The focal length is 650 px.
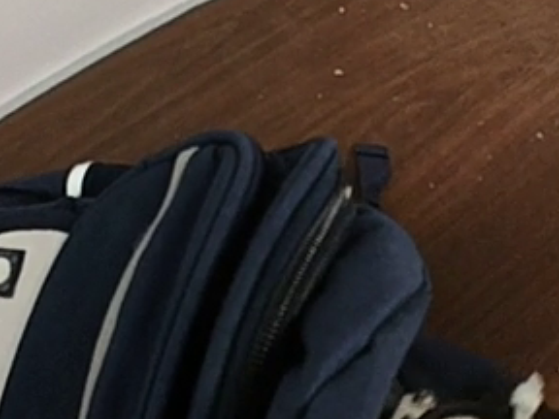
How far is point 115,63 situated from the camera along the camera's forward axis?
0.567 meters

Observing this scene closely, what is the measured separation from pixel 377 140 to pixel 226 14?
0.685ft

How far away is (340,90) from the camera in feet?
1.730

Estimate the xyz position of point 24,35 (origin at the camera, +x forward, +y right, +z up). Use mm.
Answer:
(532, -223, 155)

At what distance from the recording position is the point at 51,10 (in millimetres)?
534

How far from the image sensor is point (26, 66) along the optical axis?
553 mm

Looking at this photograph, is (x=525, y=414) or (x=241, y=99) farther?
(x=241, y=99)

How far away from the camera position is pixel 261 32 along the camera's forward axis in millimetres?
577

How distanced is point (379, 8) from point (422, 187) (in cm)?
21.1

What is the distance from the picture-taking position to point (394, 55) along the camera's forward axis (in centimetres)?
54.9

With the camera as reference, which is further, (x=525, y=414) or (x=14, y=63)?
(x=14, y=63)

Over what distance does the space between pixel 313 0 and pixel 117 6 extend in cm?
18.3

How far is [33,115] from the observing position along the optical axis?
0.538 meters

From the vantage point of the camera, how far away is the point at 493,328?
39.7cm

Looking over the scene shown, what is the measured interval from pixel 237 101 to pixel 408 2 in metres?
0.201

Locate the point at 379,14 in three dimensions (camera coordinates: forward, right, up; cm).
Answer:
(58.4, 9.1, 18.1)

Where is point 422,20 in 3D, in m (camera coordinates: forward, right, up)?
(0.576, 0.130, 0.175)

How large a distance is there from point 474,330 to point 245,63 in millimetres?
297

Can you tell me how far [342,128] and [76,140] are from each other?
21.4 cm

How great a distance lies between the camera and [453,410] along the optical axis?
0.539 feet
